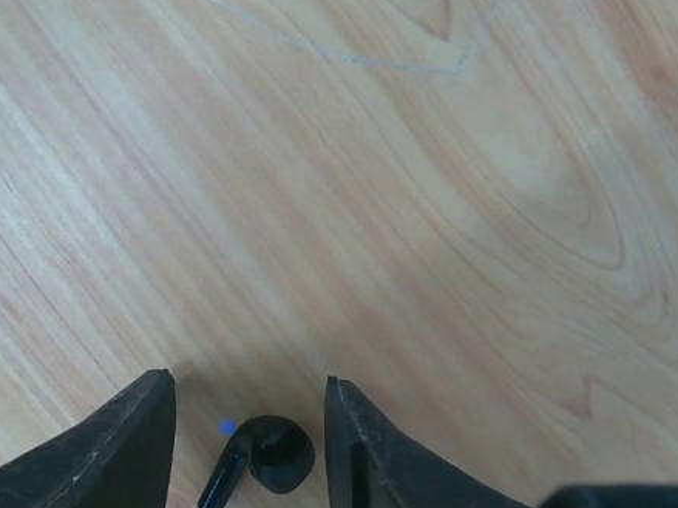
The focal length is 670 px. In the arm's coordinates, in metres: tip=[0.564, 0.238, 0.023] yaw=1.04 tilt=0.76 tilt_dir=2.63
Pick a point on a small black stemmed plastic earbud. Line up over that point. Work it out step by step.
Small black stemmed plastic earbud: pixel (267, 447)
Going straight down, the gripper lands at: (247, 387)
Gap right in the picture ≈ 0.004 m
Gap up in the picture ≈ -0.014 m
Picture right, in the arm's axes = (cos(yaw), sin(yaw)) = (cos(1.04), sin(1.04)) = (0.506, 0.862)
Picture up, in the arm's axes = (-sin(yaw), cos(yaw)) = (-0.862, 0.506)
Move = gap right · picture right + gap up · picture up = 0.004 · (0.506, 0.862) + (-0.014) · (-0.862, 0.506) = (0.014, -0.004) m
New position = tip + move = (0.564, 0.238) + (0.014, -0.004) = (0.578, 0.234) m
Length of the move = √(0.014² + (-0.004)²) = 0.015 m
Already lined up (within 0.02 m)? 0.015 < 0.02, so yes
